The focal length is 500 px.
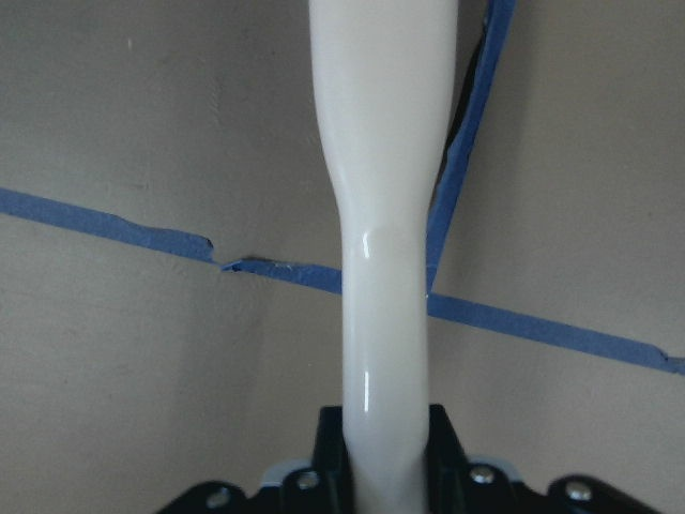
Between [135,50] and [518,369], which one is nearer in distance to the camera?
[135,50]

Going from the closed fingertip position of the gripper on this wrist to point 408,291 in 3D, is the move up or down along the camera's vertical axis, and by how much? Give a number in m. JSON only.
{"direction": "up", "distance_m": 0.050}

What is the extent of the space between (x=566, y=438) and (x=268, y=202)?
0.16 m

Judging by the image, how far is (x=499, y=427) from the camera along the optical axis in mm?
213

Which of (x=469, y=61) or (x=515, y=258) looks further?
(x=515, y=258)

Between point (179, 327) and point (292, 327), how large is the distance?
0.05 meters

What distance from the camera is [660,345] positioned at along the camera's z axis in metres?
0.20

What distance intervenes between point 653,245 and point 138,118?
0.20 metres

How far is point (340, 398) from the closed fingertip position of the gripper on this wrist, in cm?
5.2

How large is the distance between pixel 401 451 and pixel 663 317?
0.14m

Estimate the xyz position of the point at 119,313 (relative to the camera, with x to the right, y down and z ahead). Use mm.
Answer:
(-92, 22, 203)

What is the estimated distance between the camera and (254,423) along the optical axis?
214 millimetres

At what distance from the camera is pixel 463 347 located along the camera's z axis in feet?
0.67

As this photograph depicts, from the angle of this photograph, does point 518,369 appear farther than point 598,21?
Yes

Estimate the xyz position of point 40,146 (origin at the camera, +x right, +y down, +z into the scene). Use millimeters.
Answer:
(-116, -43, 189)

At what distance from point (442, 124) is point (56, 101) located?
0.488 ft

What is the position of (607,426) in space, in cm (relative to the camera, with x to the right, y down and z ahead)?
(11.3, 7.2, 21.2)

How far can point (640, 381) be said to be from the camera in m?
0.21

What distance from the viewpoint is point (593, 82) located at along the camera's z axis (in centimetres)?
17.9

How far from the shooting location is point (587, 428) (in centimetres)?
21.3

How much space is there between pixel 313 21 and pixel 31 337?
0.17 meters

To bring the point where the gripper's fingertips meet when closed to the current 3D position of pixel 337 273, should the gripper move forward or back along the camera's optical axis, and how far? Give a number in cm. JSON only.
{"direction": "forward", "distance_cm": 3.8}

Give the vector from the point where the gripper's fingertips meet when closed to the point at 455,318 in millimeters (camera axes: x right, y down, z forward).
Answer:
(33, -34, 41)

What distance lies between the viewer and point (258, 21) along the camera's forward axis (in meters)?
0.18

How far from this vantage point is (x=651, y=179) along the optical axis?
0.19 metres
